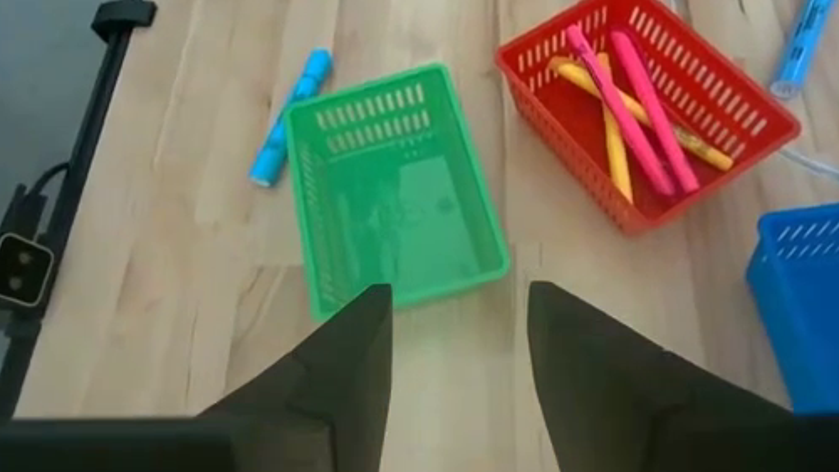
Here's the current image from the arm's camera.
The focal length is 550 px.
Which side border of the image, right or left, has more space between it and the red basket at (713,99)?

left

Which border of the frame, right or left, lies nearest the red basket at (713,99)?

right

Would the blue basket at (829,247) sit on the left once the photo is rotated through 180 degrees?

yes

